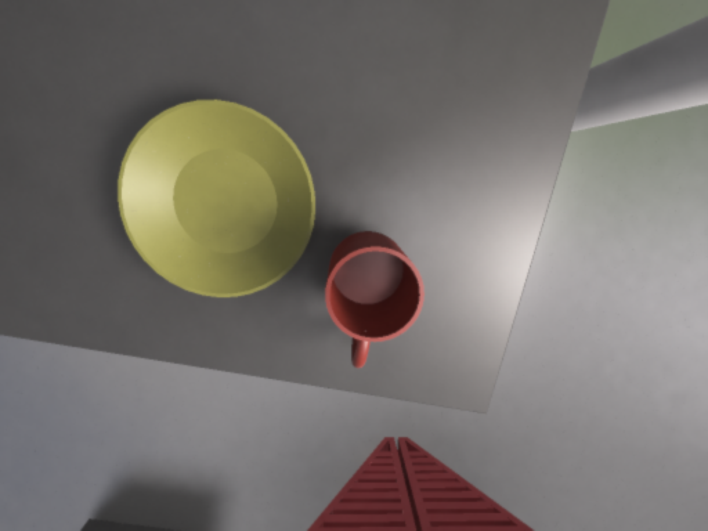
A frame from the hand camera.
Determine whether the plate @ (216, 198) is positioned farther from the camera than the spot at pixel (587, 389). True or false?
=> false
Estimate, in the real 3D scene, the distance from the mug @ (372, 291) to the plate @ (216, 198).
=> 15.9 centimetres
The spot at pixel (587, 238) and the spot at pixel (696, 433): distance?
=> 91.4 centimetres
At what distance from the camera does the mug @ (372, 291) appear?
=> 35.6 centimetres
Depth comparison between the spot at pixel (696, 433) and the spot at pixel (90, 217): which is farther?
=> the spot at pixel (696, 433)
